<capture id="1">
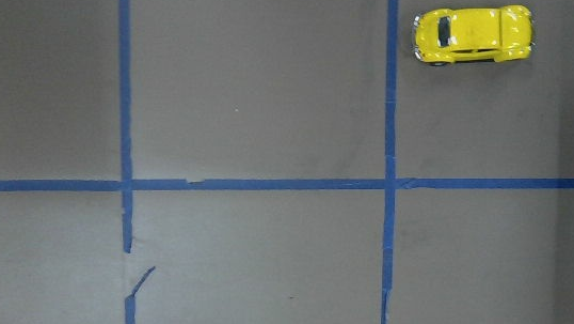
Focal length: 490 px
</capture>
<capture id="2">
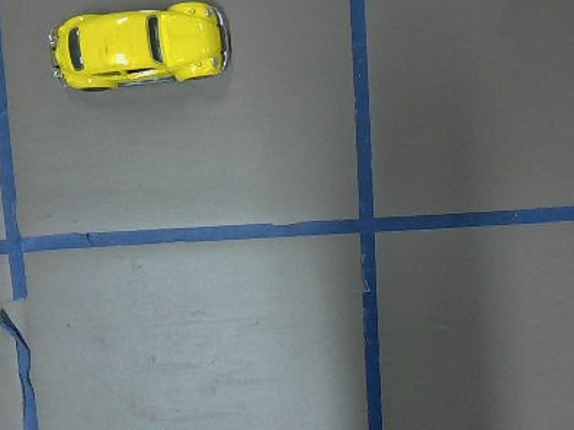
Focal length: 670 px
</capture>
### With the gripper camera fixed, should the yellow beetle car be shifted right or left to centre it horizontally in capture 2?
right

